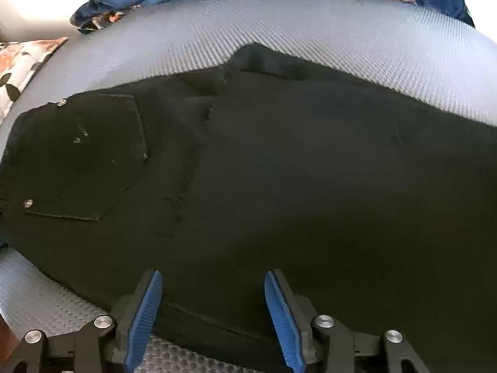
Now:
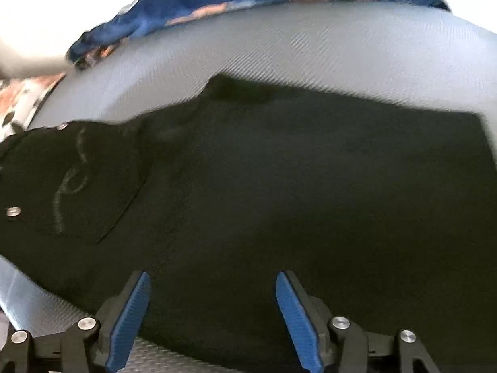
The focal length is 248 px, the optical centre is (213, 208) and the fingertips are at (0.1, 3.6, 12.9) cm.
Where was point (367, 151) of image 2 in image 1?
[393, 149]
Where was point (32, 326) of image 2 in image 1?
[22, 311]
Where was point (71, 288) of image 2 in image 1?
[69, 273]
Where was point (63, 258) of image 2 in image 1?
[58, 236]
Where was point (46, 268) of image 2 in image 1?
[42, 250]
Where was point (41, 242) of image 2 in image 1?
[38, 222]
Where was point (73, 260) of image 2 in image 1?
[69, 239]
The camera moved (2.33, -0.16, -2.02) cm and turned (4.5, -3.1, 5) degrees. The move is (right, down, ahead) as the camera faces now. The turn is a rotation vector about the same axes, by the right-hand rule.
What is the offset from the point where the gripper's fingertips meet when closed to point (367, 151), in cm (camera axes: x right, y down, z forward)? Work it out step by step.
Same point in image 1: (393, 149)
Lens distortion: too large to triangulate
Depth by eye ≈ 14.8 cm
Right of the camera ≈ 11.0 cm
Down from the camera ≈ -4.1 cm
From the fingertips = (right, down, depth) - fingertips = (11.0, -4.1, 14.8) - (0.1, 3.6, 12.9) = (10.9, -7.7, 1.9) cm
Would the fingertips close on that exact spot? no
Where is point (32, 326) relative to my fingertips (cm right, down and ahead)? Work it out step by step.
Same point in image 1: (22, 311)
Lens distortion: too large to triangulate
Depth by eye ≈ 20.3 cm
Right of the camera ≈ -20.7 cm
Down from the camera ≈ 13.4 cm
From the fingertips = (right, down, depth) - fingertips = (-20.7, 13.4, 20.3) - (0.1, 3.6, 12.9) = (-20.8, 9.8, 7.4) cm
Would the fingertips close on that exact spot? no
